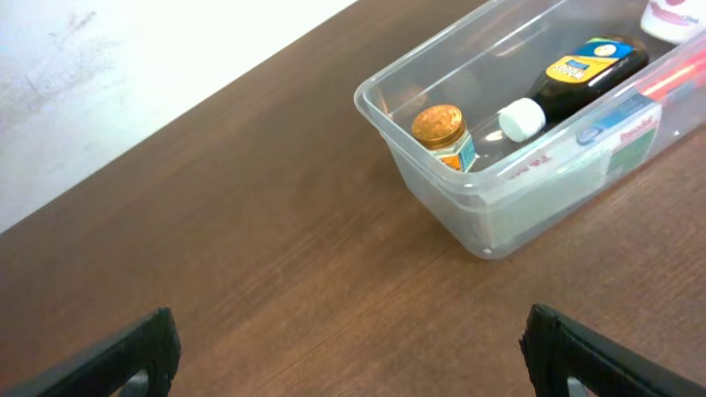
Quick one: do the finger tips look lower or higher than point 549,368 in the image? higher
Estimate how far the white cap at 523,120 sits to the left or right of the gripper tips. 13.0 cm right
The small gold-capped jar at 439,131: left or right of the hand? right
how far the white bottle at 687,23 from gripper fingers 35.7 cm
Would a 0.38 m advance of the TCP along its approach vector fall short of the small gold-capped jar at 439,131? no
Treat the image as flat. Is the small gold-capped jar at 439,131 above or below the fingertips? above
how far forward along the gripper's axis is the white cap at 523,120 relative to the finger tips 20.3 cm
